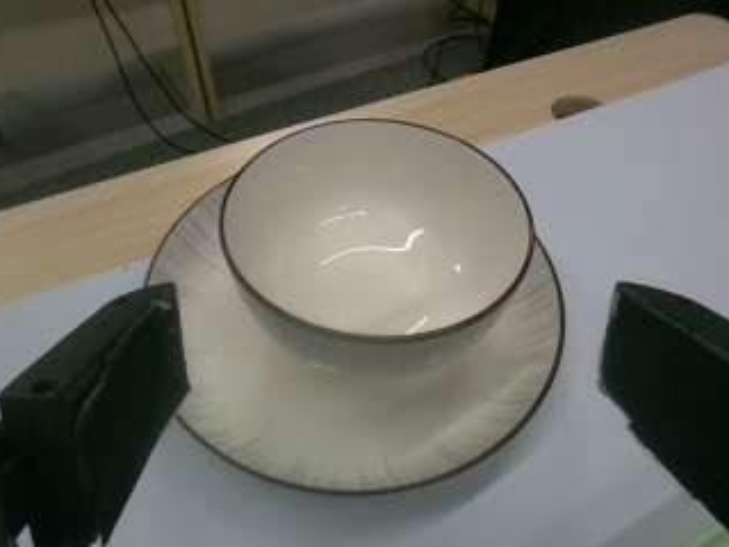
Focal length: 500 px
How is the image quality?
The image is a little soft and grainy, with dim indoor lighting.
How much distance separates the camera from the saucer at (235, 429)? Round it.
19 cm.
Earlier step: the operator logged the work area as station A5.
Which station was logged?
The work area was logged as station A5.
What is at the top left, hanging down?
Black cables
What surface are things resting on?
A table with a pale sheet on it
